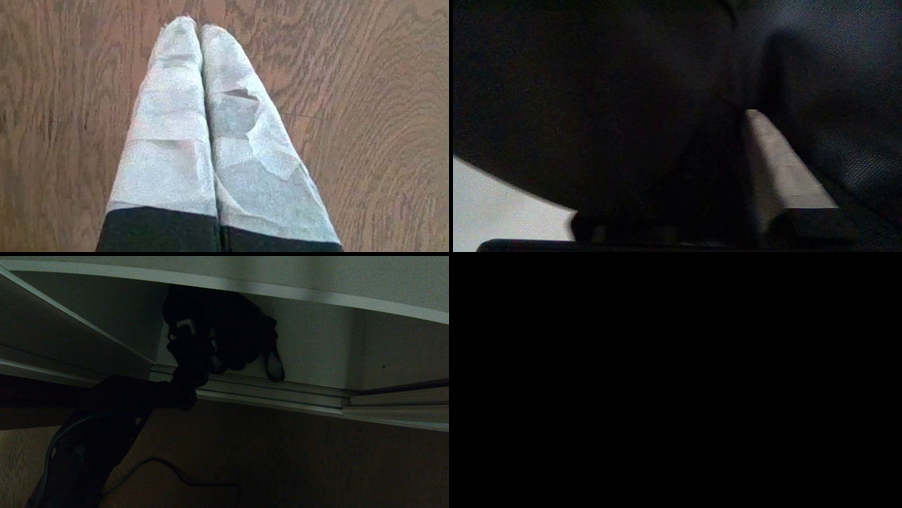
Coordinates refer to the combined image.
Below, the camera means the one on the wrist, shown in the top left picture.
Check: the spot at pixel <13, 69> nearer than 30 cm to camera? nope
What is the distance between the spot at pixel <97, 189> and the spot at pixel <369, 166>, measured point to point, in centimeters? 29.0
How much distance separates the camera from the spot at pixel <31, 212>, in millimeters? 537
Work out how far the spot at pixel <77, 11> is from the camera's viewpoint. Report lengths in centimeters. 50.6
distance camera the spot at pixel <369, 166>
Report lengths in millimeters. 582
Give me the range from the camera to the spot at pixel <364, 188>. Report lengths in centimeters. 58.6
